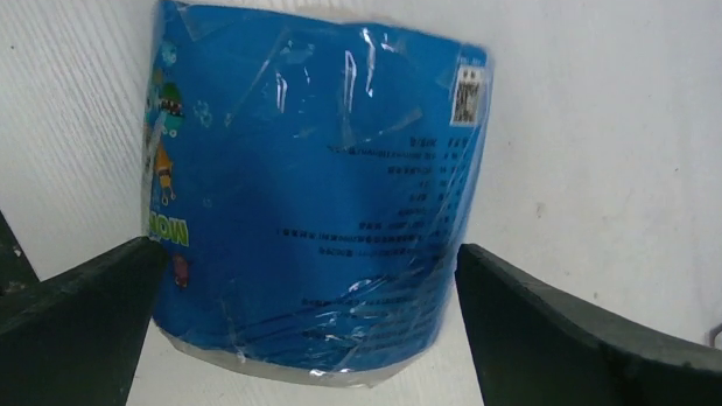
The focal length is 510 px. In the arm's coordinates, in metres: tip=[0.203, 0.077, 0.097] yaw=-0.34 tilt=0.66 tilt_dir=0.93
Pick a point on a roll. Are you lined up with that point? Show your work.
Roll: at (310, 188)
Where the gripper would land if lowered vertically: (306, 251)
Offset right in the image ≈ -0.002 m
Offset up in the image ≈ 0.024 m
Image right, in the arm's axes = (cos(yaw), sin(yaw)) = (cos(-0.34), sin(-0.34)) = (0.943, -0.333)
Image up, in the arm's axes = (-sin(yaw), cos(yaw)) = (0.333, 0.943)
Move = offset right · image right + offset up · image up = -0.002 · (0.943, -0.333) + 0.024 · (0.333, 0.943) = (0.006, 0.023) m
New position = tip + move = (0.203, 0.077) + (0.006, 0.023) = (0.209, 0.100) m
Distance to move = √(0.006² + 0.023²) = 0.024 m
Lined up (within 0.02 m)? 0.024 ≥ 0.02, so no
